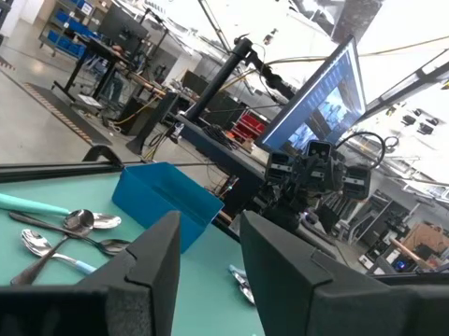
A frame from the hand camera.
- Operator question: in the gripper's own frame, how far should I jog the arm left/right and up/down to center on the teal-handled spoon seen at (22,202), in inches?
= 8.5 to the left and 4.4 down
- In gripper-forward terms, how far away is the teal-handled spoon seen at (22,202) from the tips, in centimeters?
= 24.8
